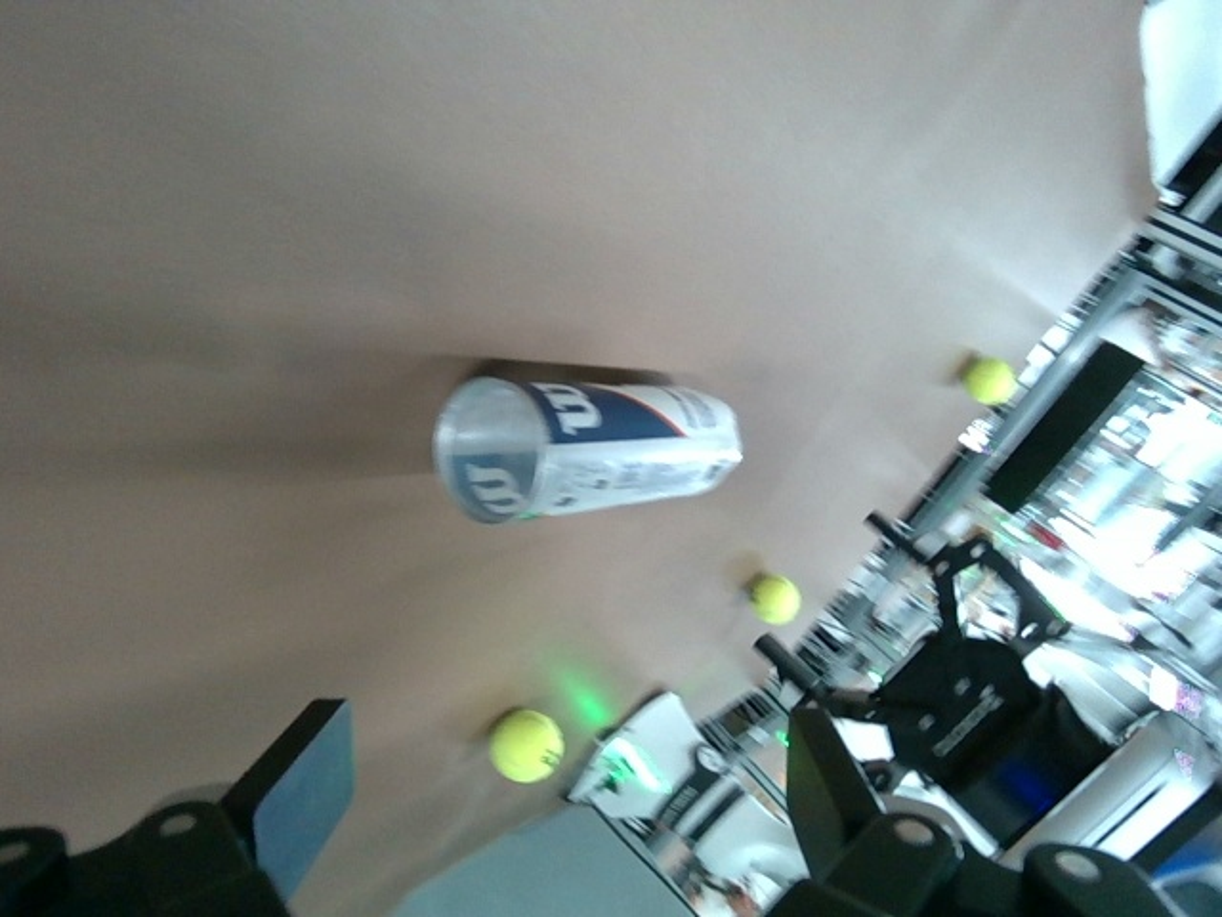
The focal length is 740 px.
Q: Quick check: how far is the ball at (x=527, y=740) from the can at (x=524, y=449)?
A: 17.3 inches
Q: From this photo, how wide is the can?
A: 2.6 inches
Q: Determine whether the ball at (x=527, y=740) is narrower than 1.7 inches.
A: no
